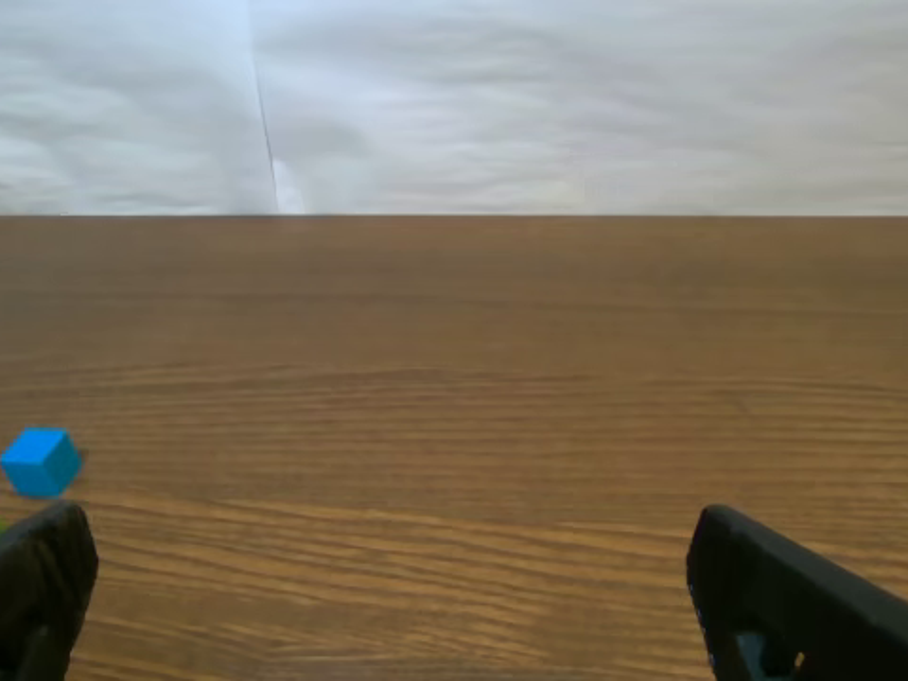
<question>The blue cube near x=40, y=460 would linger in the frame longest under a pan in which direction, left or right?</question>
<answer>left</answer>
<question>If the image were cropped to keep only x < width / 2, would the blue cube near x=40, y=460 be cut out?</question>
<answer>no</answer>
